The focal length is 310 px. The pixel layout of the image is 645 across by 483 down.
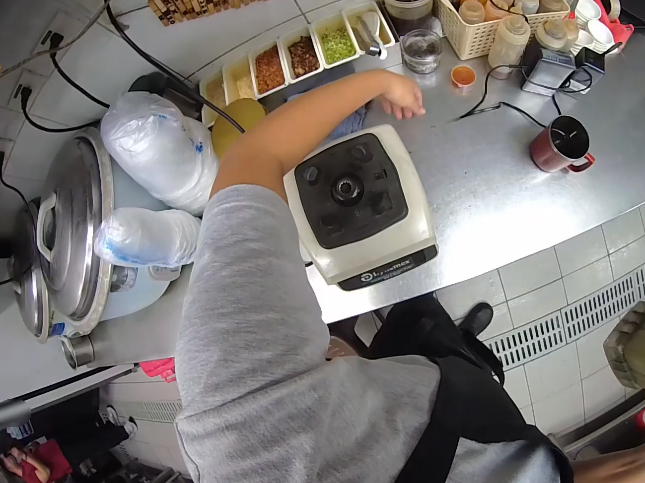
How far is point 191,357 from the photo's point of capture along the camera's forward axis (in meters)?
0.156

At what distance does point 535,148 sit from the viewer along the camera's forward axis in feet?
1.498

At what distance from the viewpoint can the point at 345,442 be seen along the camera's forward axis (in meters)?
0.150

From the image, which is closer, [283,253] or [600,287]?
[283,253]

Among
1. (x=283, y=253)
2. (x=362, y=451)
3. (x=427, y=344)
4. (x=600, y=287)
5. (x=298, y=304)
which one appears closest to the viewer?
(x=362, y=451)

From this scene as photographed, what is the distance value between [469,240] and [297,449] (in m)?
0.491

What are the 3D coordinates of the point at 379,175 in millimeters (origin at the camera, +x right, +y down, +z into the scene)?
(73, -86, 388)

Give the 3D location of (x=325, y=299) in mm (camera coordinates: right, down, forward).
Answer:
(4, 115, 604)

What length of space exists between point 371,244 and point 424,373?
20.0cm

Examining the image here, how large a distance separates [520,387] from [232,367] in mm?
1528

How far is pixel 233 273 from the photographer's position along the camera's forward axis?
0.189 metres

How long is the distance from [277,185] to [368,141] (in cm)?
16.5

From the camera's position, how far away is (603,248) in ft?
3.205

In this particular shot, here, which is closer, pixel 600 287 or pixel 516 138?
pixel 516 138

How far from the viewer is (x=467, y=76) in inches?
19.33

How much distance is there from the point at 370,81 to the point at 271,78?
0.291 meters

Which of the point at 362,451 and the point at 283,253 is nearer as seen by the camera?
the point at 362,451

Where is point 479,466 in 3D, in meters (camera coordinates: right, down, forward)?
(0.104, 0.172, 0.158)

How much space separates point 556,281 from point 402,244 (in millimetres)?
1188

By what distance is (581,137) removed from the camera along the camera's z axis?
13.98 inches

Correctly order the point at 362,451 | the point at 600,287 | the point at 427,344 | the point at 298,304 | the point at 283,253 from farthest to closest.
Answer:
the point at 600,287 → the point at 427,344 → the point at 283,253 → the point at 298,304 → the point at 362,451

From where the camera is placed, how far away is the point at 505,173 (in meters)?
0.490

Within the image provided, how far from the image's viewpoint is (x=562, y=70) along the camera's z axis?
348mm
